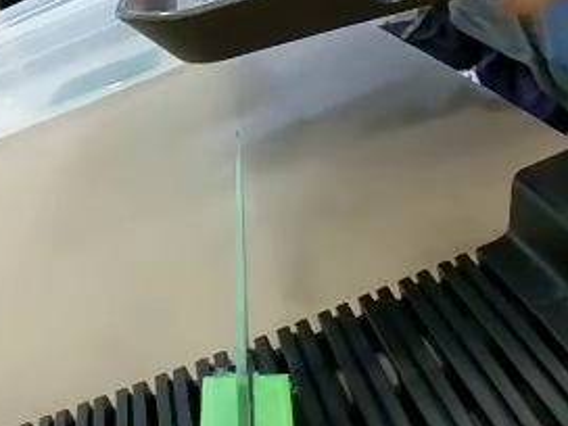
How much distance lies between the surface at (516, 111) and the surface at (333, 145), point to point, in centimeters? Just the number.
10.9

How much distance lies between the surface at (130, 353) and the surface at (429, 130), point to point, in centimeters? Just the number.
20.8

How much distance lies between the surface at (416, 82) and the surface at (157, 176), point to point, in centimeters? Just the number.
18.2

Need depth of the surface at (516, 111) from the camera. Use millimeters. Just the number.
403

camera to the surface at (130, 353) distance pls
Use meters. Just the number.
0.318

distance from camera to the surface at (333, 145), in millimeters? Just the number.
443

